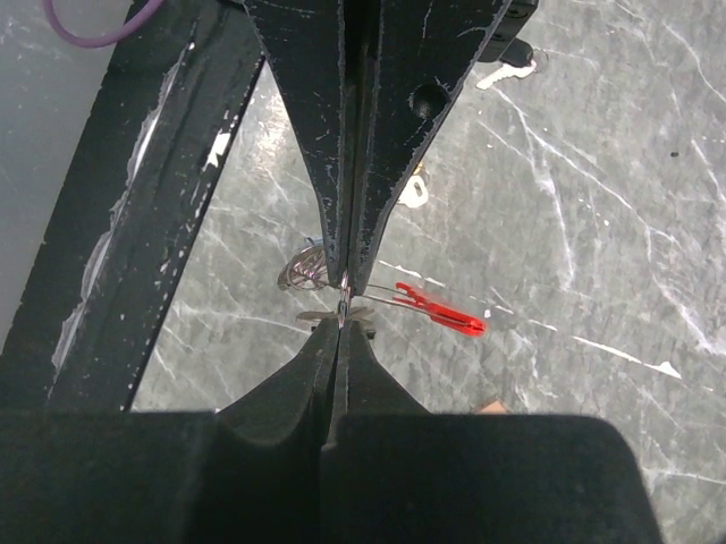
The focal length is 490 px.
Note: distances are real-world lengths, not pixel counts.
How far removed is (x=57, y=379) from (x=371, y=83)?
16.80 inches

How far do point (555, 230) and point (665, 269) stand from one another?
0.331 feet

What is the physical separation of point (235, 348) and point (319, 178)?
0.323 metres

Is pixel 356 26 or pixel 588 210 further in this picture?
pixel 588 210

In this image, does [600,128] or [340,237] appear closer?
[340,237]

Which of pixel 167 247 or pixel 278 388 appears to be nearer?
pixel 278 388

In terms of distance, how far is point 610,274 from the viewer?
42.1 centimetres

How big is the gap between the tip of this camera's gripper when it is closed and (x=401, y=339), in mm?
277

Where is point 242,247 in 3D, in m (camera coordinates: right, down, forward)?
(-0.103, -0.021, 0.419)

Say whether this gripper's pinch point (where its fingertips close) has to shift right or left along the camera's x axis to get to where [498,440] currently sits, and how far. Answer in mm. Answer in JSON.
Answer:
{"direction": "right", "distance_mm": 16}

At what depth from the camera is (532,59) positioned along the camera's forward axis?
0.416 metres

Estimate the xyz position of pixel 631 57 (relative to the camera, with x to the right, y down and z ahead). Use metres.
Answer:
(0.230, -0.184, 0.419)

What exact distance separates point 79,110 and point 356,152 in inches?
15.44

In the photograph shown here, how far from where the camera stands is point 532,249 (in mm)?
421

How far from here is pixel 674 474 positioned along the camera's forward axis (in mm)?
424

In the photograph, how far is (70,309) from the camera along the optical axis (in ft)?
1.355

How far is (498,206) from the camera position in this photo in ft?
1.377

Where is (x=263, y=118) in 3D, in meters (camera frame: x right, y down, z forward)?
(-0.085, -0.131, 0.417)

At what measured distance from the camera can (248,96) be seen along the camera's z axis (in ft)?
1.366

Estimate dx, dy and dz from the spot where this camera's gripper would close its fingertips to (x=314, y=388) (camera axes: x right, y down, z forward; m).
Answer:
(-0.002, 0.004, -0.058)

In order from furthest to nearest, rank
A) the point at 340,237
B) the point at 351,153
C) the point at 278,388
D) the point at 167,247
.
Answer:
the point at 167,247 → the point at 340,237 → the point at 351,153 → the point at 278,388

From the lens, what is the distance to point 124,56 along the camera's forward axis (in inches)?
16.14

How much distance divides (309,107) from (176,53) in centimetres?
36.6

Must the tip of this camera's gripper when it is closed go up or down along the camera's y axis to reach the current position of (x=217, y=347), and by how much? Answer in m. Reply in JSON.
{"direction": "down", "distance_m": 0.046}

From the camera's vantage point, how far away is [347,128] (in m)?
0.113

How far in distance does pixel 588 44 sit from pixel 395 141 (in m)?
0.393

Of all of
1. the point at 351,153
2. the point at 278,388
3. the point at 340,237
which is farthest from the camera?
the point at 340,237
